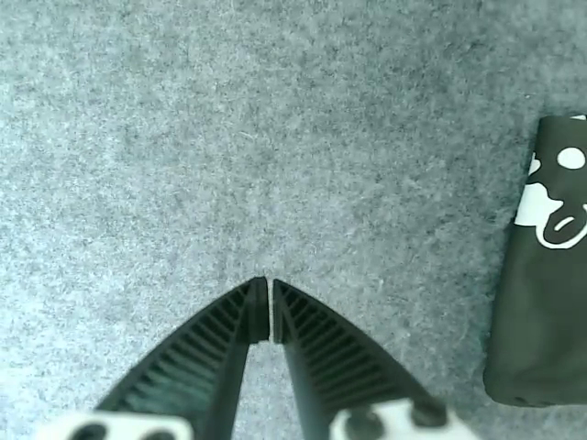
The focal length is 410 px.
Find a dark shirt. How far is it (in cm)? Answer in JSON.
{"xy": [541, 276], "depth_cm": 22.7}
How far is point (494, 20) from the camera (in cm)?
20.5
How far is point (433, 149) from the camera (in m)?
0.219
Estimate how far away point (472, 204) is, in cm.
22.6
